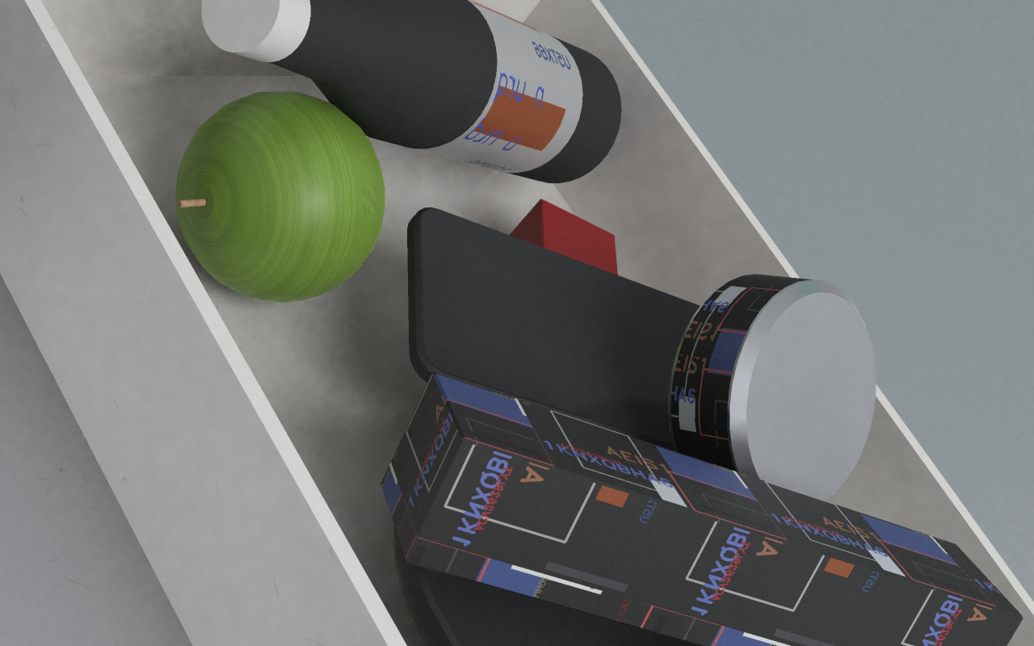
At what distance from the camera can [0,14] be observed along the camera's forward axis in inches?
21.02

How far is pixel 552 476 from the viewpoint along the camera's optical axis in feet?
1.60

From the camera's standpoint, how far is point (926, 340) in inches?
35.21

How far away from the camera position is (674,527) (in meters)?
0.51

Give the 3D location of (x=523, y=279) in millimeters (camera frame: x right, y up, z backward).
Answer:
(3, 16, -616)

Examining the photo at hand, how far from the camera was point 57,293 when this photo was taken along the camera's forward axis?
530mm

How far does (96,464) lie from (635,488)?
0.554 ft

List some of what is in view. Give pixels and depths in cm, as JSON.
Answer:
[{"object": "can", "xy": [775, 383], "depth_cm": 57.6}, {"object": "phone", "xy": [540, 326], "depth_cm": 60.8}]

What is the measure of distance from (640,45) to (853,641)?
45.9cm

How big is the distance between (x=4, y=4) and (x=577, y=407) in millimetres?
235

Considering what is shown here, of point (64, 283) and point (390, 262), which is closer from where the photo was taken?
point (64, 283)

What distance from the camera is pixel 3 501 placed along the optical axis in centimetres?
49.6

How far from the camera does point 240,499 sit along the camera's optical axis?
48.0 cm

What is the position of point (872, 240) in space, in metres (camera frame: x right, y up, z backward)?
(0.198, 0.046, -0.932)

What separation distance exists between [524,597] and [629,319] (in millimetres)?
118

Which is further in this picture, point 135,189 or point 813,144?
point 813,144

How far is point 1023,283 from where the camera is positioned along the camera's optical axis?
3.321ft

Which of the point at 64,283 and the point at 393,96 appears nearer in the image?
the point at 64,283
